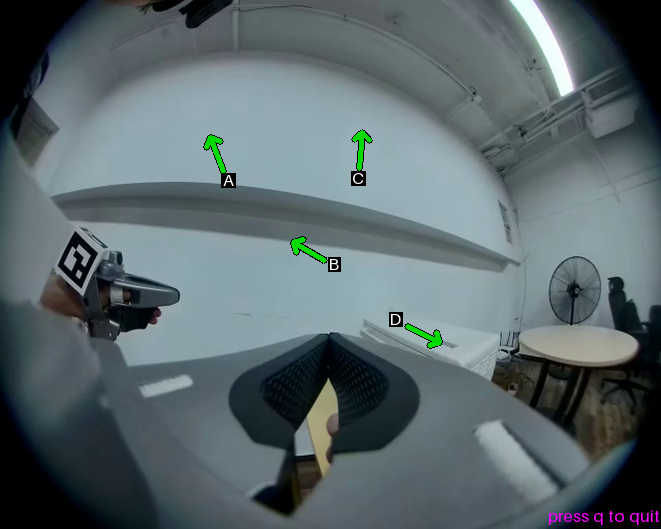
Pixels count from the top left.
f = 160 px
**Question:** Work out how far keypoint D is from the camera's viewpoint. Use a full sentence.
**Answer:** In this image, the depth of keypoint D is roughly 33.9 cm.

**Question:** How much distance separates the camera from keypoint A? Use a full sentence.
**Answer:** The z-distance from the camera to keypoint A is 50.4 cm.

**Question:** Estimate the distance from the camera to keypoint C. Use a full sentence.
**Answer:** In camera coordinates, keypoint C has a depth of 75.8 cm.

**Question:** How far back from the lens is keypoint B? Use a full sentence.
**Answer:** The image puts keypoint B at a depth of 71.9 cm.

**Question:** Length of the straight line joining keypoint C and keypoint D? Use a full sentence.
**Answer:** The estimated distance from keypoint D to keypoint C is 105.0 cm.

